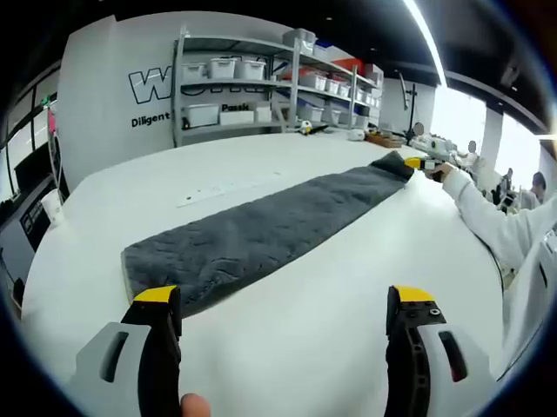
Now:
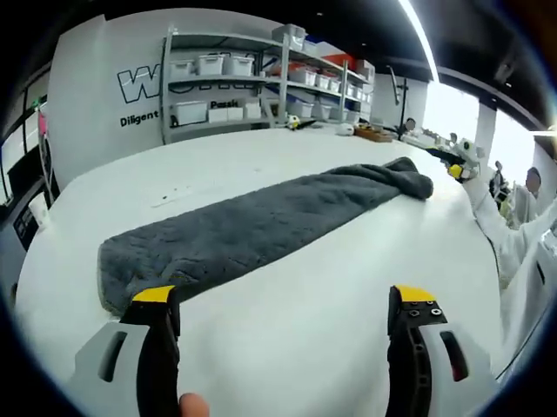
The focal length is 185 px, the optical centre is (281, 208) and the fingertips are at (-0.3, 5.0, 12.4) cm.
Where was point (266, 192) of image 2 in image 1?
[286, 194]
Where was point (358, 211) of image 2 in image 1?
[366, 210]
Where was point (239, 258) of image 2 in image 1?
[270, 256]
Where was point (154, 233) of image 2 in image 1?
[180, 237]
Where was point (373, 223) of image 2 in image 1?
[380, 223]
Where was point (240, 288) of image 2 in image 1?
[267, 286]
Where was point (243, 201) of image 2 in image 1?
[262, 203]
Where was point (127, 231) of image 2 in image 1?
[149, 237]
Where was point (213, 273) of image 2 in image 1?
[250, 270]
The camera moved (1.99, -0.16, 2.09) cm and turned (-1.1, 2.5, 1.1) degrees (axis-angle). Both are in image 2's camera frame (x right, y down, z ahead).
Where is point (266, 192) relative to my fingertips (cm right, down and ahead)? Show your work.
Same point in image 1: (286, 194)
Lens distortion: small
With the camera's turn undone = (286, 194) rotated by (1.1, -2.5, -1.1) degrees = (278, 190)
Parallax in x = 278 − 266 = 12 px
Pixels from centre = 278 − 281 = -3 px
Depth = (focal length × move right − pixels from centre × move ahead) / parallax = (185 × 1.99 − (-3) × 2.09) / 12 = (368.15 − (-6.27)) / 12 = 374.42 / 12 = 31.2 cm
Right of the camera = (x − centre x) × depth / focal length = (266 − 281) × 31.2 / 185 = -2.5 cm
Down from the camera = (y − centre y) × depth / focal length = (192 − 208) × 31.2 / 185 = -2.7 cm
Offset = (right, down, depth) − fingertips = (-2.5, -2.7, 31.2) − (-0.3, 5.0, 12.4) = (-2.2, -7.7, 18.8) cm
Between the fingers? no
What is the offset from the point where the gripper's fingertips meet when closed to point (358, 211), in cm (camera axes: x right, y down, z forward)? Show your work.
Same point in image 1: (366, 210)
Lens distortion: small
With the camera's turn undone = (366, 210) rotated by (1.1, -2.5, -1.1) degrees = (356, 205)
Parallax in y = 205 − 211 = -6 px, too small to triangulate
Depth ≈ 29.4 cm
Right of the camera ≈ 12.9 cm
Down from the camera ≈ 0.5 cm
Offset = (right, down, depth) − fingertips = (12.9, 0.5, 29.4) − (-0.3, 5.0, 12.4) = (13.2, -4.5, 17.0) cm
Between the fingers? no
